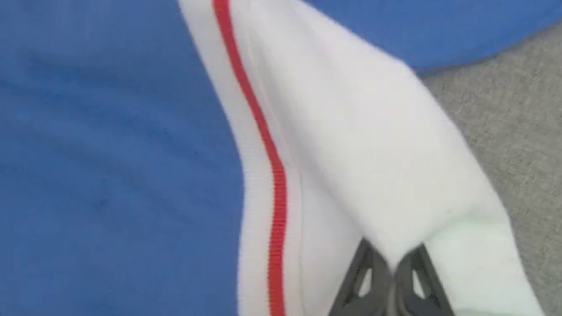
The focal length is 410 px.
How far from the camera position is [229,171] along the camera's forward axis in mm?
139

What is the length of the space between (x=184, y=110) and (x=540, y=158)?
0.11 meters

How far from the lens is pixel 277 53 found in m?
0.12

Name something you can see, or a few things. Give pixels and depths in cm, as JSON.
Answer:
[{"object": "white sleeve", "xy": [376, 147], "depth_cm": 10.6}]

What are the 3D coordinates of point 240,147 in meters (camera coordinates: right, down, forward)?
(-0.012, -0.003, 0.138)

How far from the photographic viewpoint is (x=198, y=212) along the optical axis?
0.14 metres

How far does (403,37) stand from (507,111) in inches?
1.64

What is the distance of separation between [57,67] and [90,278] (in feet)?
0.23

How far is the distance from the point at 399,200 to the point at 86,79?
0.373 feet

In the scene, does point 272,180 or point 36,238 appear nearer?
point 272,180

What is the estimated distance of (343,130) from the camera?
0.358 ft

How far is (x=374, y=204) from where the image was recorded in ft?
0.33

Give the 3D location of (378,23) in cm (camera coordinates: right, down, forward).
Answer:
(3.3, -4.4, 13.8)

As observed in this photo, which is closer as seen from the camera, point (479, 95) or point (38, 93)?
point (479, 95)

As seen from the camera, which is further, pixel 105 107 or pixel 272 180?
pixel 105 107

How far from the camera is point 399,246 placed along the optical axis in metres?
0.09

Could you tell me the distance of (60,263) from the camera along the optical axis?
0.15 m

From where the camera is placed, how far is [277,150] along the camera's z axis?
0.431 ft
